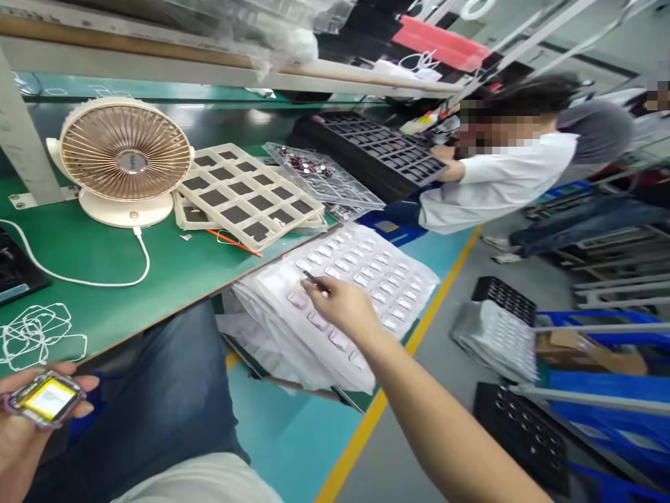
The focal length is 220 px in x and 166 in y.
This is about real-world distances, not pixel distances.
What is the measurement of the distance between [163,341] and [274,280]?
28.3 cm

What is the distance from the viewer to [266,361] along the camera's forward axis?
0.915 meters

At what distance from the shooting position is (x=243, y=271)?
1.171 ft

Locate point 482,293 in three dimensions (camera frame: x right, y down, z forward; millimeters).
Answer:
(1018, 443, 2678)

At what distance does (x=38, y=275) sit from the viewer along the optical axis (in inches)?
5.33

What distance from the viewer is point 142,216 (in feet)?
0.872

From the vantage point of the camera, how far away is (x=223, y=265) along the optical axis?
0.340 metres

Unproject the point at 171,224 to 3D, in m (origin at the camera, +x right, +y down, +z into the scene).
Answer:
(-0.248, -0.060, 0.309)

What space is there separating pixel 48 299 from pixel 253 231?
32.9 cm

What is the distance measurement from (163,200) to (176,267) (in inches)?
6.70

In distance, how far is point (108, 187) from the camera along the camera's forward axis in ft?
0.618

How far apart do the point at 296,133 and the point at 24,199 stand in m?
0.833

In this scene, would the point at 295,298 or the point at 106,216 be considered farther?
the point at 295,298

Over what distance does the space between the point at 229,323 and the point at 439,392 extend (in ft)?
2.303

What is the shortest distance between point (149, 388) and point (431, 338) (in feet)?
6.171

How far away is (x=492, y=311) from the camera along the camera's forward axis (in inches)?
91.78

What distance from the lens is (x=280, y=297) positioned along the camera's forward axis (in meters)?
0.485

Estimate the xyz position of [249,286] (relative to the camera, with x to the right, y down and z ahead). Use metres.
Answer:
(-0.159, 0.102, 0.474)

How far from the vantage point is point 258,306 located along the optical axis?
515mm
